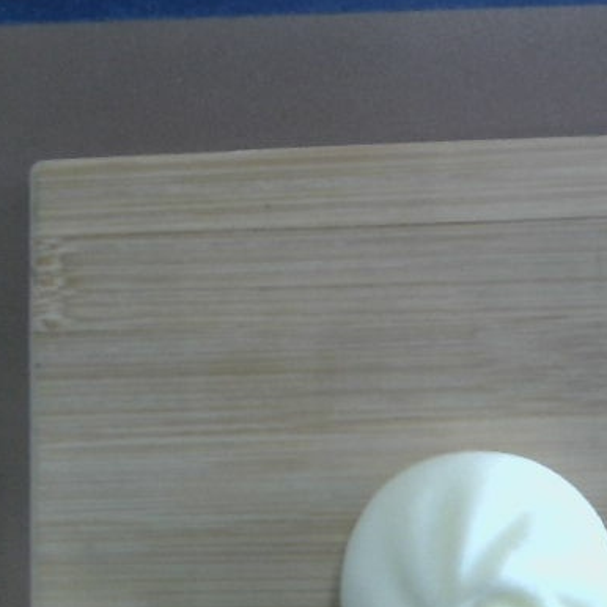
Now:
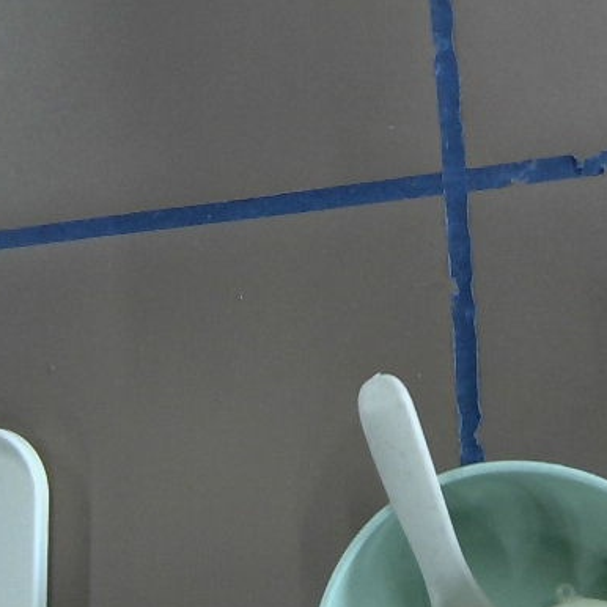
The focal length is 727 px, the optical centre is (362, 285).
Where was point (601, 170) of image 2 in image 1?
out of view
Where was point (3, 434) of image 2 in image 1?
out of view
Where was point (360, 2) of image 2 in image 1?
out of view
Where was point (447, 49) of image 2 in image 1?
out of view
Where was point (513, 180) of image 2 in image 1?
out of view
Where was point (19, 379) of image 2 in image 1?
out of view
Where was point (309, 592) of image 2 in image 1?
out of view
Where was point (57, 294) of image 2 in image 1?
out of view
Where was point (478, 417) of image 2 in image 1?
out of view
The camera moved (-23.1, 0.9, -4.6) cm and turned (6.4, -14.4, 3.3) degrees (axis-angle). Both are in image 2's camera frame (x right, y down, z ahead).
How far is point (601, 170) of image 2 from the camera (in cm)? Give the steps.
Match in image 1: out of view, so can't triangulate
Depth ≈ 28.9 cm
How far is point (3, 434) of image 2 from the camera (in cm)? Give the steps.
Match in image 1: out of view, so can't triangulate
Depth ≈ 33.7 cm
